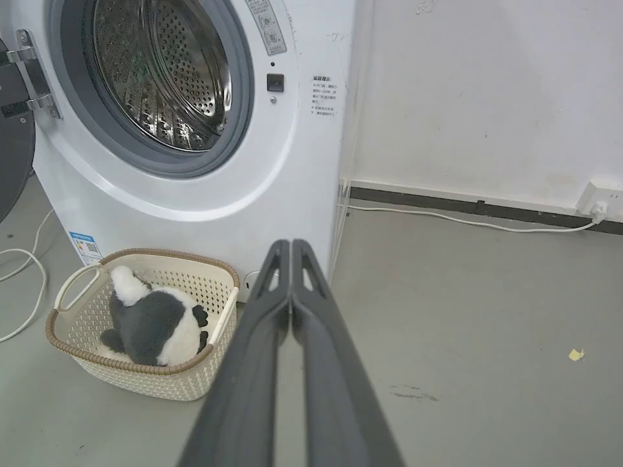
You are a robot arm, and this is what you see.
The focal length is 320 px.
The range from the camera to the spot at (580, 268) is 86.3 cm.
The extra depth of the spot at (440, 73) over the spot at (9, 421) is 33.5 cm.
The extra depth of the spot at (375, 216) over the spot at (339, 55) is 66.5 cm.
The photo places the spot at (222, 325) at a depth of 48.0 cm.
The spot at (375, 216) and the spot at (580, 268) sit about 54.1 cm from each other.
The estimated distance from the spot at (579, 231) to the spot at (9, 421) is 144.2 cm.
